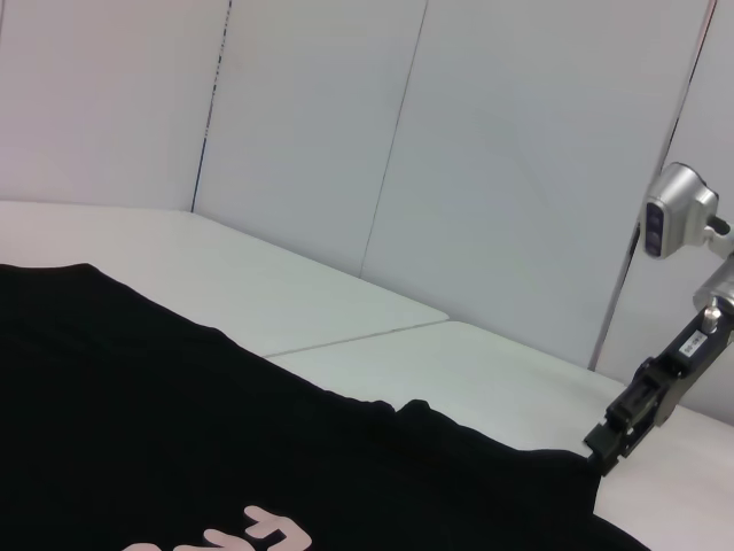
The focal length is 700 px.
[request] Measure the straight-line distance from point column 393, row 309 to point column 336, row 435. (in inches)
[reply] 17.5 in
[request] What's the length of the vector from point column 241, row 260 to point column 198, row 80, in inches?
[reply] 14.5 in
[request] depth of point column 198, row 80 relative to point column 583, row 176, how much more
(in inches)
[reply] 10.8 in
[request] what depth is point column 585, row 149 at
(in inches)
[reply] 36.1 in
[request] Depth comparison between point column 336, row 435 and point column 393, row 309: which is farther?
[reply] Point column 393, row 309
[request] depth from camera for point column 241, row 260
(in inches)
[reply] 40.2 in
